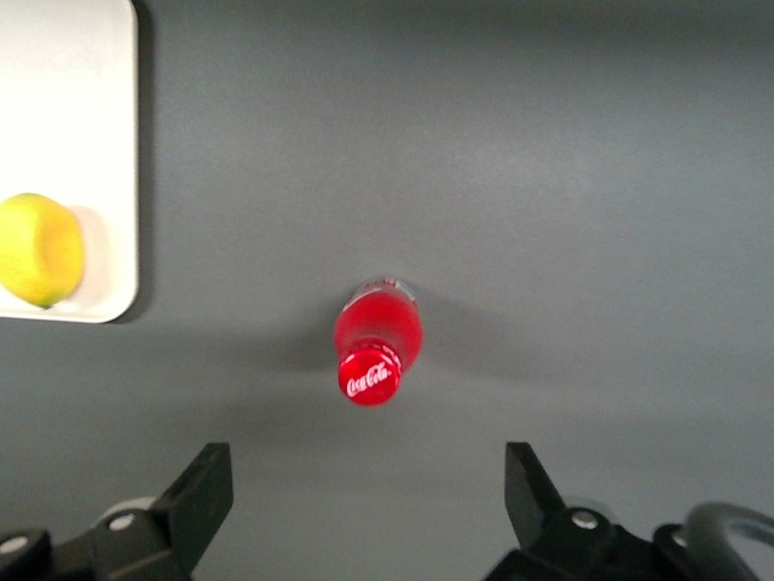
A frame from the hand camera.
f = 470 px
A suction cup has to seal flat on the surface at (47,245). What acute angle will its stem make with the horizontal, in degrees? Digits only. 10
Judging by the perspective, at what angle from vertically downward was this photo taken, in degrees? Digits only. 7
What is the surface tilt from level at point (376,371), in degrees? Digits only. 6
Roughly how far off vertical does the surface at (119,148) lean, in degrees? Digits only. 89
